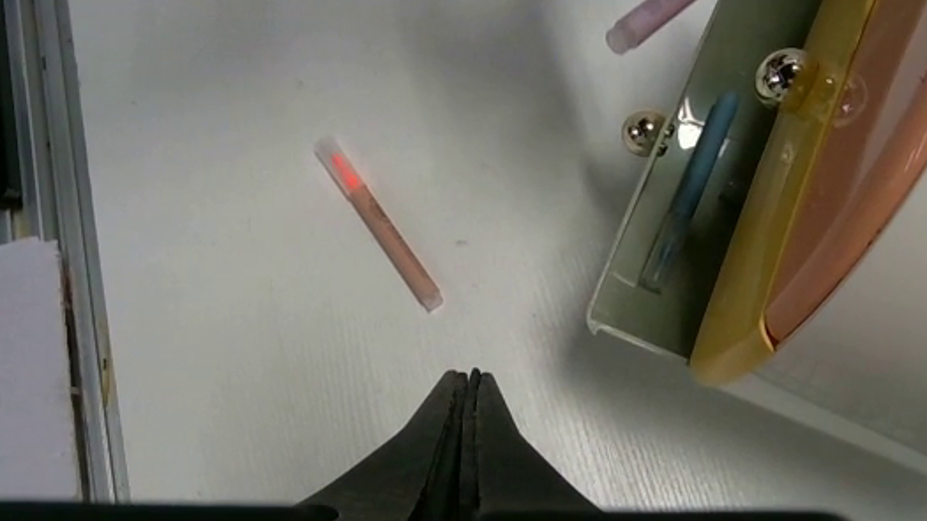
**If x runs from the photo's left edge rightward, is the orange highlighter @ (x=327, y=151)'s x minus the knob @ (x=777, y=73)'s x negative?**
yes

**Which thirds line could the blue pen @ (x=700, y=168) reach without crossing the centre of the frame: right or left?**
right

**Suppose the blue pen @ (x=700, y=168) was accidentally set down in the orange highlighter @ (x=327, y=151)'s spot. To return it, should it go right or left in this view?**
right

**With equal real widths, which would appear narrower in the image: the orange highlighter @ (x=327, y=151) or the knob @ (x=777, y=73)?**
the orange highlighter

